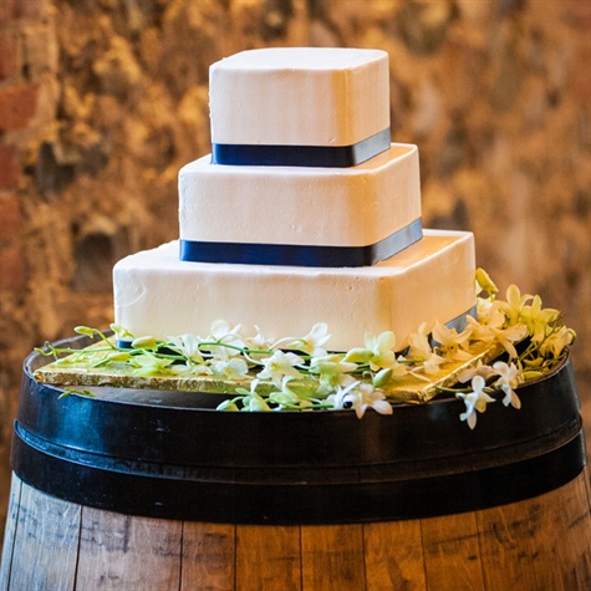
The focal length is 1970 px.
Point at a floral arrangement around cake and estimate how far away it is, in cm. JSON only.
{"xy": [357, 366], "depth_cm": 202.5}
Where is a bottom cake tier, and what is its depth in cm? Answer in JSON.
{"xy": [300, 293], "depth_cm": 209.4}
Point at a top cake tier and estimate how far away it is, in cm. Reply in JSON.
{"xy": [300, 97], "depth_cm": 211.2}
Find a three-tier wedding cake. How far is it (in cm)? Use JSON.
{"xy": [300, 214], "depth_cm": 211.4}
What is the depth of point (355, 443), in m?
1.941
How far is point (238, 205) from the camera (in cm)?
213.4
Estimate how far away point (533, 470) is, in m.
2.018
